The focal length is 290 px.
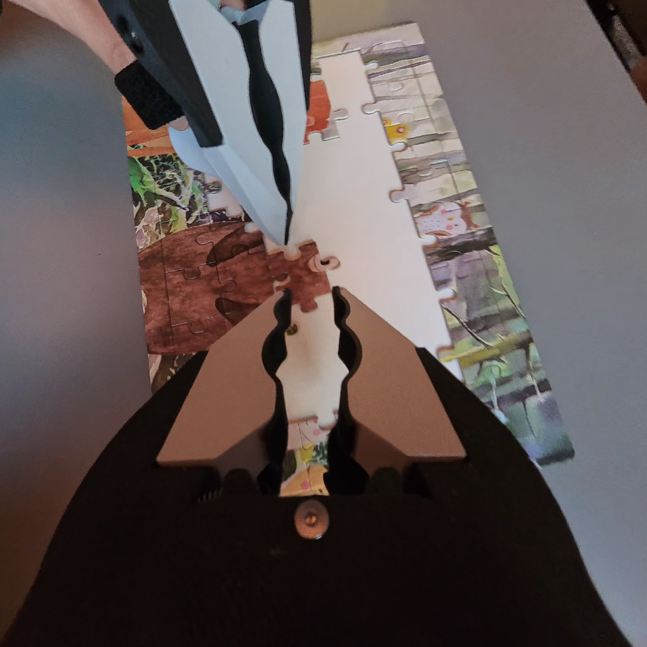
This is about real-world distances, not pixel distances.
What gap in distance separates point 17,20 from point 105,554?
1.230ft

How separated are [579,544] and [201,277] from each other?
9.66 inches

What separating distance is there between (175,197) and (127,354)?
0.10 metres

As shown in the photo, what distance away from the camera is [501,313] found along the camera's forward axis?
0.559 ft

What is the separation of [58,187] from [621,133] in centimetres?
37.0

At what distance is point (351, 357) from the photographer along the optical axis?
10.2 centimetres

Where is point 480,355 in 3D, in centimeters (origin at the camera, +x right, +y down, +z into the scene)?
(8.8, 1.8, 16.7)

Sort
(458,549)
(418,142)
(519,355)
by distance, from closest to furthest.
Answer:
(458,549), (519,355), (418,142)

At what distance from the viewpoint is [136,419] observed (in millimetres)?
72

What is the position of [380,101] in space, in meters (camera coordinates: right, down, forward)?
(0.039, -0.151, 0.196)

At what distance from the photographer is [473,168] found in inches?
7.36

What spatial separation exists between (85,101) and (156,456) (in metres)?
0.27

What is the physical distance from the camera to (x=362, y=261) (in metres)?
0.18

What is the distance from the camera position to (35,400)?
0.16m

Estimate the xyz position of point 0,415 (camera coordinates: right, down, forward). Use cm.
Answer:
(-18.4, 5.2, 16.3)

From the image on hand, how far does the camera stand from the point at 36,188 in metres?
0.19

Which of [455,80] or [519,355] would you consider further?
[455,80]

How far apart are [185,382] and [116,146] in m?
0.20

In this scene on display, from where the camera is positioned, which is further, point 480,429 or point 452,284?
point 452,284

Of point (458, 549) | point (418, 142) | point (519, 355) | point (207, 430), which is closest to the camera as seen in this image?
point (458, 549)

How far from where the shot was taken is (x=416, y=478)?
6.3 cm

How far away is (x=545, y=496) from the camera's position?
0.06 metres
